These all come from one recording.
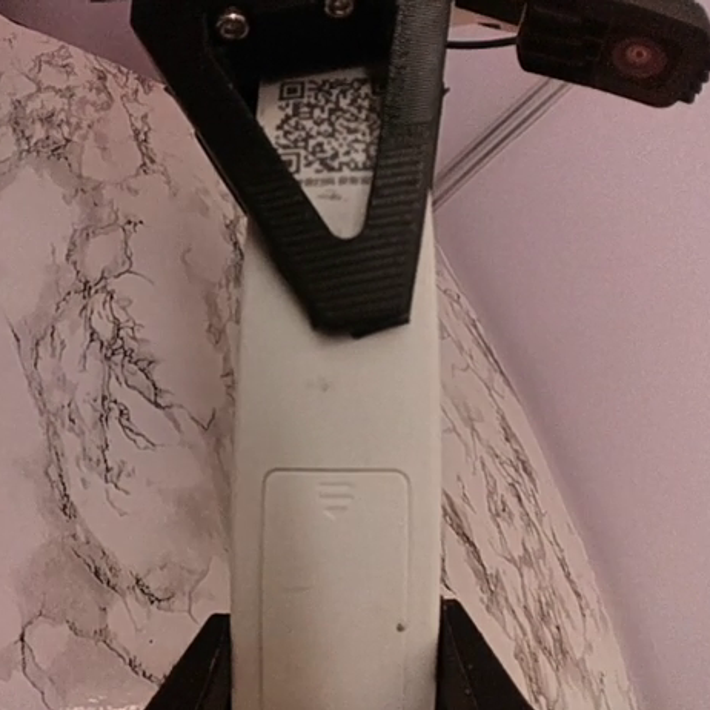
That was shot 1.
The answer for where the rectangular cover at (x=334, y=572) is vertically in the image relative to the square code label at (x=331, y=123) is down.
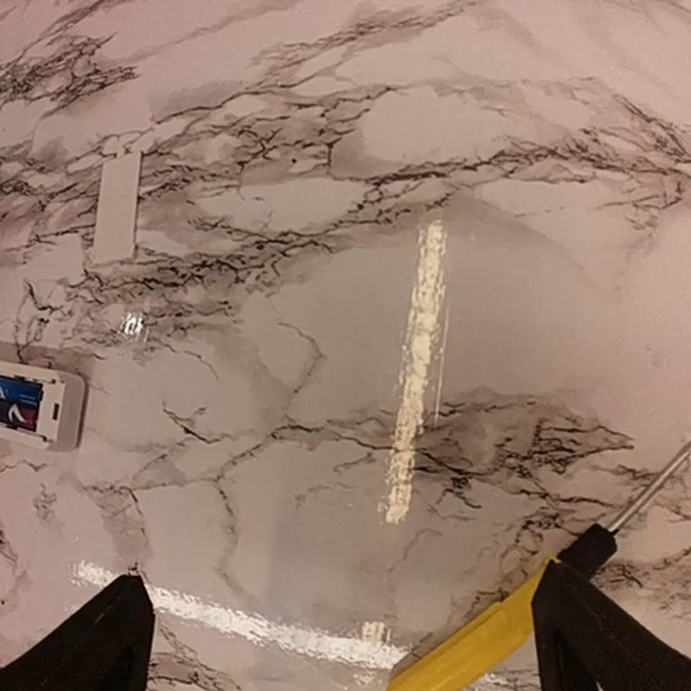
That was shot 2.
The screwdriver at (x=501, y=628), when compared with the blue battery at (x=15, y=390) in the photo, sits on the right.
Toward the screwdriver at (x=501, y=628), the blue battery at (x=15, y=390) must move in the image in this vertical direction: down.
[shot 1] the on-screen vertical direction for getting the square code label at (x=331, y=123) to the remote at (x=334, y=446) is down
